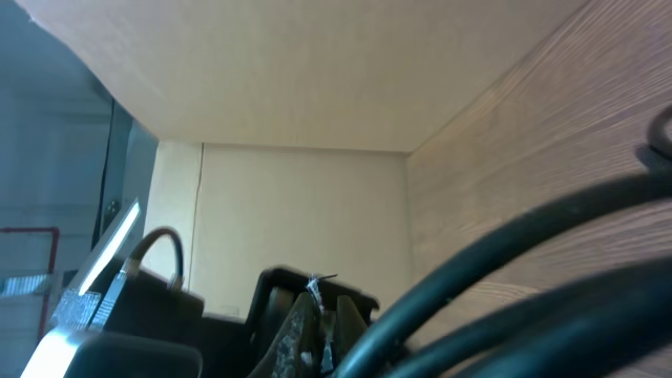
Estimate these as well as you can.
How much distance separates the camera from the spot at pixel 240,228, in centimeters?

Approximately 100.1 cm

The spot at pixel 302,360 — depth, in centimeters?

Approximately 6.0 cm

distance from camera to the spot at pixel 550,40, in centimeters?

Approximately 51.8 cm

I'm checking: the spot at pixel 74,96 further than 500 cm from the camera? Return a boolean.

False

